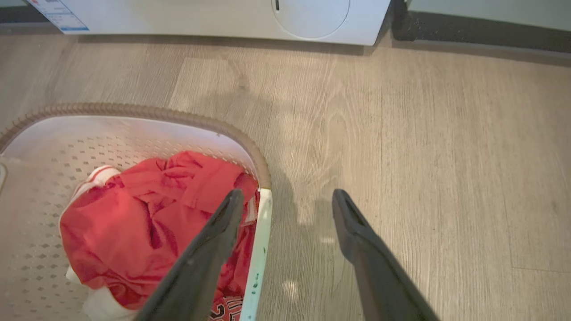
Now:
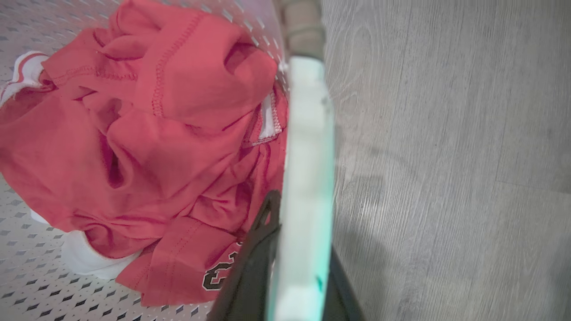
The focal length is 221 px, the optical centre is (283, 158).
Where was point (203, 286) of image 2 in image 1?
out of view
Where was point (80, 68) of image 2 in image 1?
moved
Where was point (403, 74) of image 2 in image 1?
[384, 156]
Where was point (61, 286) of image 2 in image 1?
out of view
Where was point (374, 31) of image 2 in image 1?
[348, 117]
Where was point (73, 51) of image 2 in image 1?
moved
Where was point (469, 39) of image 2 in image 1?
[444, 118]
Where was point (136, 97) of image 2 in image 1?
moved
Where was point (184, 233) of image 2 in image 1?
out of view
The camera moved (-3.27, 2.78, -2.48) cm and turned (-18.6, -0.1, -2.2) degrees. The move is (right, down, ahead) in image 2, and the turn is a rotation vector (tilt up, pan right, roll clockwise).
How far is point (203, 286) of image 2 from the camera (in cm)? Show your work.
In image 1: out of view, so can't triangulate
Depth by eye ≈ 15.7 cm
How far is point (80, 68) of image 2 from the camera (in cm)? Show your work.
In image 1: it moved, so can't triangulate
Depth by eye ≈ 12.3 cm
